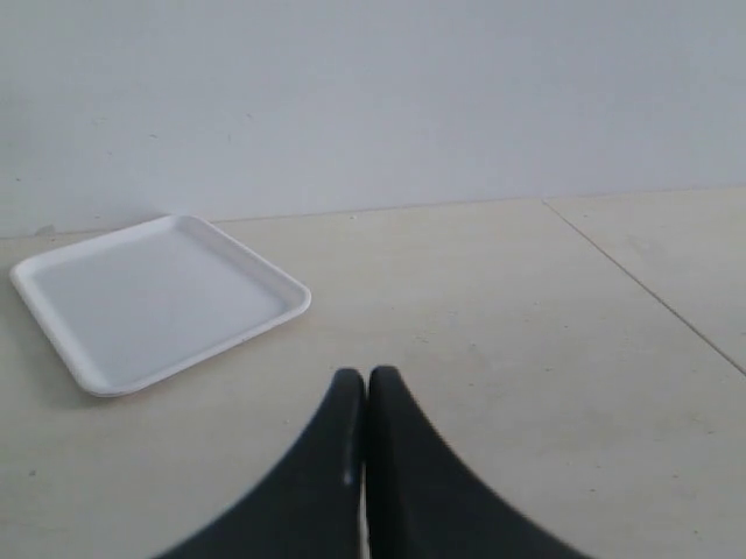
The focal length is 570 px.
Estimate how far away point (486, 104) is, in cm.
66.7
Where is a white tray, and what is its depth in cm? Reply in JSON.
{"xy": [135, 303], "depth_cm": 51.9}
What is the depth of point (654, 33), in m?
0.660
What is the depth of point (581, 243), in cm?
63.6
